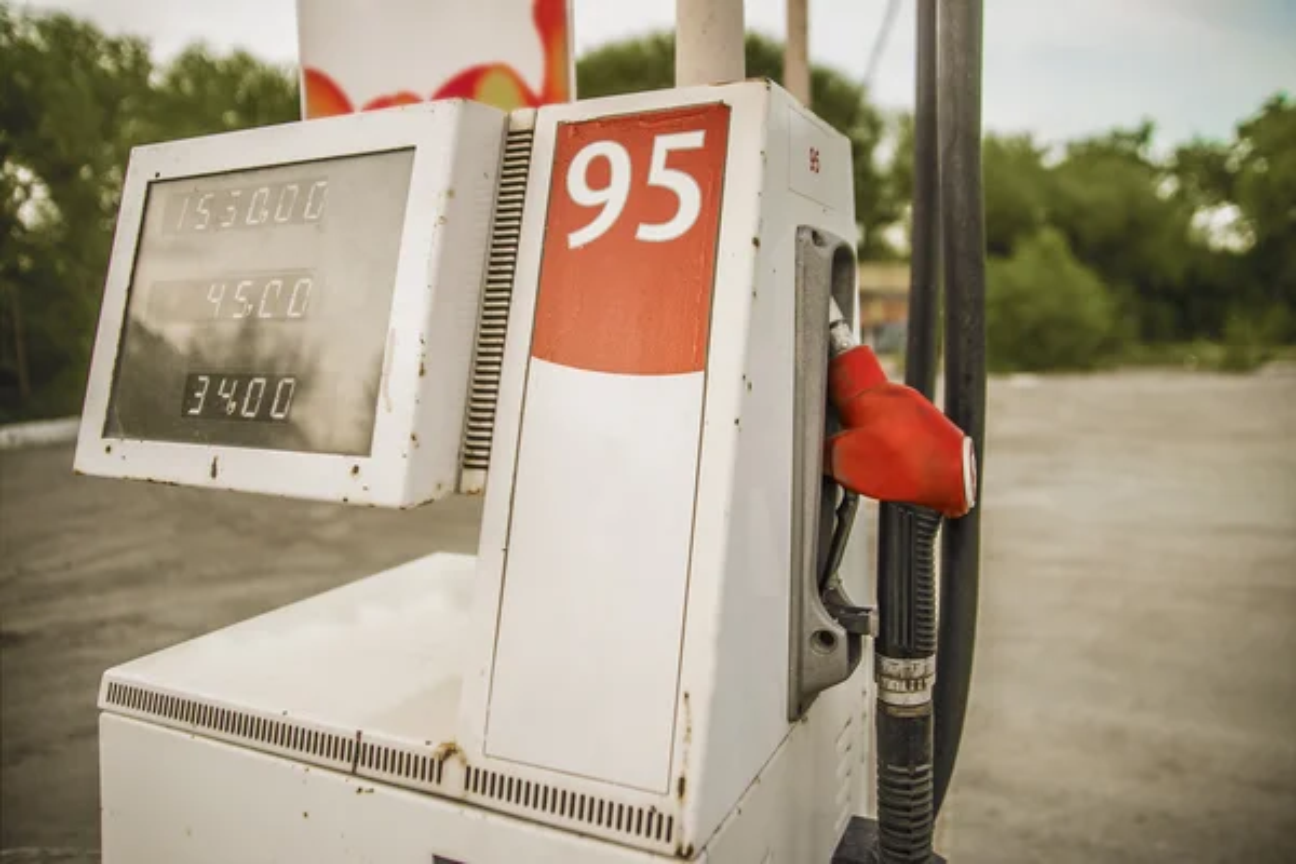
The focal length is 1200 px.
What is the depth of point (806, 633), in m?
1.164
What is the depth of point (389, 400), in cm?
112.4
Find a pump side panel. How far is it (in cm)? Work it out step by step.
Location: (610, 448)
Edges: (577, 772), (655, 111)
Span in pixels = √((655 − 577)² + (772 − 111)²) = 666 px
Real span ≈ 59.8 cm
Distance from the camera = focal length × real span ÷ span in pixels = 1200 × 59.8 ÷ 666 = 107.7 cm
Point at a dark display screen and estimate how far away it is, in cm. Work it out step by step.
Location: (262, 307)
Edges: (160, 439), (402, 150)
Span in pixels = √((402 − 160)² + (439 − 150)²) = 377 px
Real span ≈ 39.1 cm
Distance from the camera = focal length × real span ÷ span in pixels = 1200 × 39.1 ÷ 377 = 124.5 cm
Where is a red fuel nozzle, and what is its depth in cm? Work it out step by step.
Location: (893, 437)
Edges: (832, 327), (962, 515)
Span in pixels = √((962 − 832)² + (515 − 327)²) = 229 px
Real span ≈ 21.4 cm
Distance from the camera = focal length × real span ÷ span in pixels = 1200 × 21.4 ÷ 229 = 112.1 cm
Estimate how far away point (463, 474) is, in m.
1.166
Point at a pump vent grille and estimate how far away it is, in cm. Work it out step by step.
Location: (497, 301)
Edges: (471, 469), (519, 128)
Span in pixels = √((519 − 471)² + (469 − 128)²) = 344 px
Real span ≈ 33.7 cm
Distance from the camera = focal length × real span ÷ span in pixels = 1200 × 33.7 ÷ 344 = 117.6 cm
